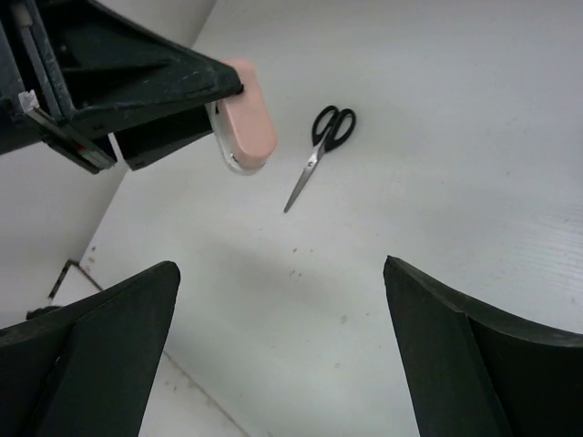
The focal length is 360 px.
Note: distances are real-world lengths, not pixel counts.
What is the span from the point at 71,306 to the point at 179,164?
0.605 m

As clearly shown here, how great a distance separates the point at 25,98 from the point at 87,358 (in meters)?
0.123

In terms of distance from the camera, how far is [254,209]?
20.03 inches

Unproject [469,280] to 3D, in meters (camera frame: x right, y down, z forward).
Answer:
(0.157, 0.053, 0.317)

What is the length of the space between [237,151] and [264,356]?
11.58 inches

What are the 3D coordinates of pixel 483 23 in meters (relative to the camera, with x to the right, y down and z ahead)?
(0.215, -0.224, 0.402)

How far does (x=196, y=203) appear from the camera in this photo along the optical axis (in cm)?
59.4

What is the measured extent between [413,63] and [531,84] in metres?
0.139

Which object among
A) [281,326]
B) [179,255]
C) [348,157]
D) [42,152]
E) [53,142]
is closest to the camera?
[53,142]

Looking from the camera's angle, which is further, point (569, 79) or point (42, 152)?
point (42, 152)

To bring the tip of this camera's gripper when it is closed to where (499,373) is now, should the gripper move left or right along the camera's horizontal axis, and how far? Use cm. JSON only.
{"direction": "right", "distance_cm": 4.4}

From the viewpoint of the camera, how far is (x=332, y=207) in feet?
1.418

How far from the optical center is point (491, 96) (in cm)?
36.5

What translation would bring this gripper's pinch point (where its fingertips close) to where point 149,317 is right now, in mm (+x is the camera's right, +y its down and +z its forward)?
(-43, 13, -30)

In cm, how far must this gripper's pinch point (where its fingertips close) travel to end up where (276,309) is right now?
29.0

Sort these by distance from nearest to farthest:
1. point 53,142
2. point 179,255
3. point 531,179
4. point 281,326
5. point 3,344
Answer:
point 3,344, point 53,142, point 531,179, point 281,326, point 179,255

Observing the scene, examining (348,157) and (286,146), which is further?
(286,146)

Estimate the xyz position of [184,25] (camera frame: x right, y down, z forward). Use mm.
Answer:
(-255, -457, 835)

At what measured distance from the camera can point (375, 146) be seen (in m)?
0.427

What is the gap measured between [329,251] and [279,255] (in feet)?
0.237

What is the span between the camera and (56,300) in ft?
2.488

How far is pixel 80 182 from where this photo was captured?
0.759m

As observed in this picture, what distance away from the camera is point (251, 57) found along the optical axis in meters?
0.657

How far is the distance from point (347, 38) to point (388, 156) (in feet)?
0.739

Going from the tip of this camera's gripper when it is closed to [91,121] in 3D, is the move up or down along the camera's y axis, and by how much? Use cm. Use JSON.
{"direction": "up", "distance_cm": 6.4}

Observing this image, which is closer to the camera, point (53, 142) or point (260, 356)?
point (53, 142)

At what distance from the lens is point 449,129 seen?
379mm
